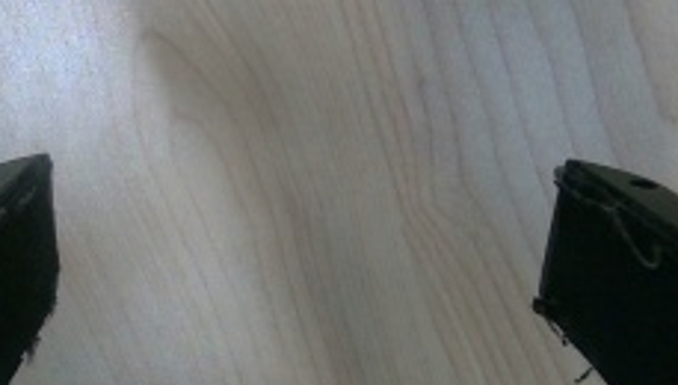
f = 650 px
Is it more than 8cm from the camera to point (84, 273)?
=> Yes
Is it more than 8cm from the camera to point (519, 72)?
=> Yes
Is it more than 20cm from the camera to point (575, 300)?
=> No
Is it more than 8cm from the camera to point (122, 238)?
=> Yes
Is it more than 10cm from the camera to point (84, 288)?
=> Yes
Is it more than 13cm from the camera to point (673, 359)?
=> No
How far is point (300, 365) from me, looking through this camera in cm?
=> 18.7
Measure the straight-line distance from point (84, 273) to point (122, 238). Report lengths in cm.
=> 1.5
